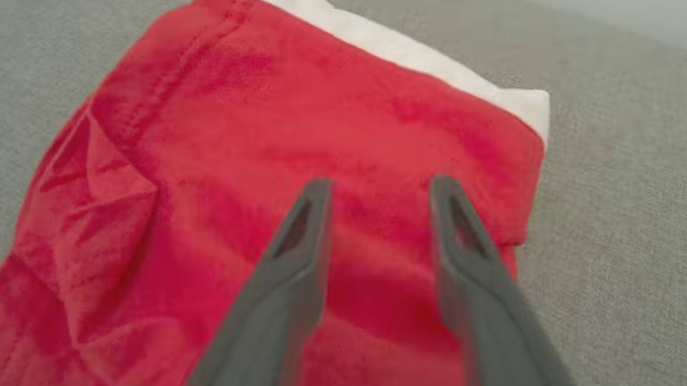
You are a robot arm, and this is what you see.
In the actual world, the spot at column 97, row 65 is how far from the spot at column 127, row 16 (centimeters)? ~4.1 cm.
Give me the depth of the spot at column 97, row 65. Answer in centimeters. ~25.8 cm.
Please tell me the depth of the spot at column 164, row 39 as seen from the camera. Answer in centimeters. ~18.5 cm.
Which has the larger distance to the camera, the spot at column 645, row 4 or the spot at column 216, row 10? The spot at column 645, row 4.
